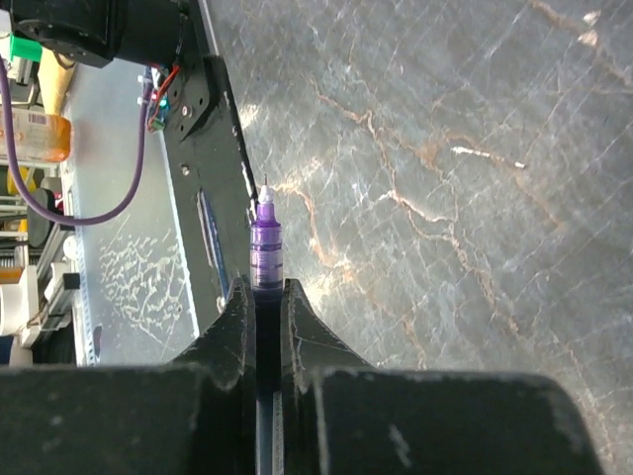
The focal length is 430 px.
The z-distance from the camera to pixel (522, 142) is 18 cm.
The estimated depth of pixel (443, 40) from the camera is 21 cm.
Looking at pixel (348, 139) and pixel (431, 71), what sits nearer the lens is pixel (431, 71).
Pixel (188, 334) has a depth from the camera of 39 cm.
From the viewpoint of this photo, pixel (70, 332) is 82 cm away.
